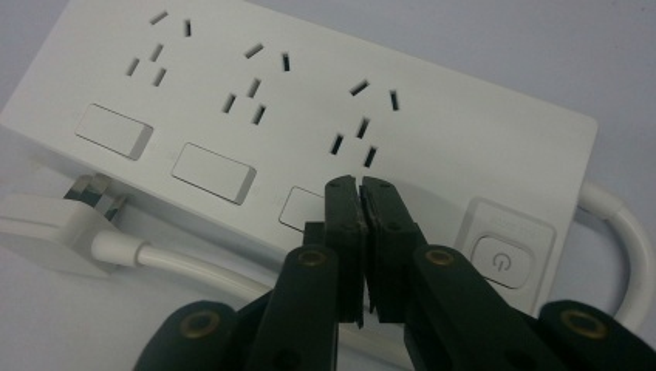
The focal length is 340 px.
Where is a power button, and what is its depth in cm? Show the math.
Position in the image: (502, 262)
Opposite edges: (476, 249), (528, 275)
Size in pixels = √((528 - 476)² + (275 - 249)²) = 58 px
Actual size ≈ 1.8 cm
Depth = focal length · actual size / size in pixels = 340 · 1.8 / 58 = 10.6 cm
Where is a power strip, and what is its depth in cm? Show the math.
Position in the image: (220, 102)
Opposite edges: (40, 52), (566, 228)
Size in pixels = √((566 - 40)² + (228 - 52)²) = 555 px
Actual size ≈ 20.9 cm
Depth = focal length · actual size / size in pixels = 340 · 20.9 / 555 = 12.8 cm
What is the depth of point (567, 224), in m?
0.109
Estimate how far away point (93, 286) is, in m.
0.141
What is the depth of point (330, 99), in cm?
12.3
